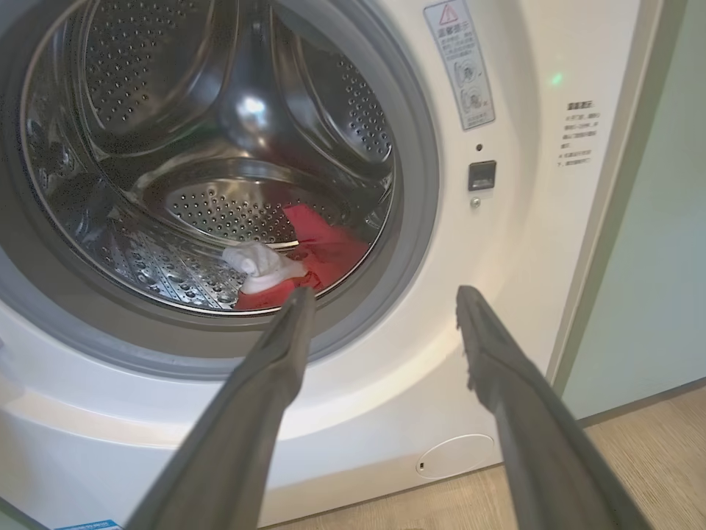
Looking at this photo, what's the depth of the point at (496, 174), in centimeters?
Approximately 26.8cm

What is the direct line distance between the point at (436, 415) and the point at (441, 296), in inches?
Approximately 6.7in

